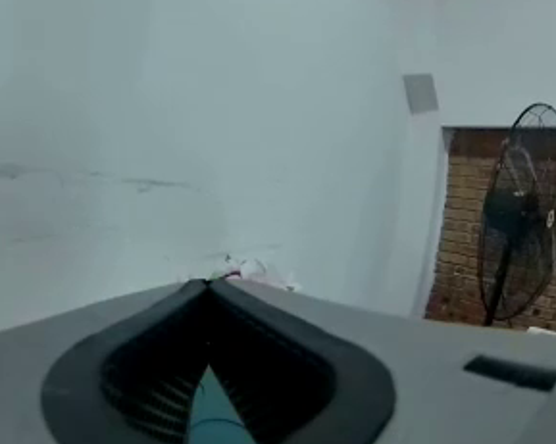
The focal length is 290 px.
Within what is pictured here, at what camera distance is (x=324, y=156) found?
2.946ft

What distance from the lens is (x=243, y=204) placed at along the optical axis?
68.0cm

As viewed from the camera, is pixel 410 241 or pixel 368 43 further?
pixel 410 241

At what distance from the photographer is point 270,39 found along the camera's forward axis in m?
0.622

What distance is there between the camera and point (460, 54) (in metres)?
1.320

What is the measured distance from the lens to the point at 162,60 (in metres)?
0.435

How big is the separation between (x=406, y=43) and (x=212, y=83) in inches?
51.16

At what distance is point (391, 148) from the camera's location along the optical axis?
52.79 inches

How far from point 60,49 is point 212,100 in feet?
1.017

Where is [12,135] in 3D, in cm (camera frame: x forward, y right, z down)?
(29.0, -37.3, -10.3)

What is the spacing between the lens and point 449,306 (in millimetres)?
1666

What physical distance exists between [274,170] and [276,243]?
20.0 centimetres

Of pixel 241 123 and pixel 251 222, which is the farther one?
pixel 251 222

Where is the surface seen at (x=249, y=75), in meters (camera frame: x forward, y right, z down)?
(0.598, -0.055, -0.327)

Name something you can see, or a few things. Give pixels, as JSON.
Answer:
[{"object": "standing fan", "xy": [522, 229]}]

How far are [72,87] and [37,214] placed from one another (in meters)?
0.210

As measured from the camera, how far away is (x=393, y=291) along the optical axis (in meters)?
1.627

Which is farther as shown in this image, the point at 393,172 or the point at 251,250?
the point at 393,172
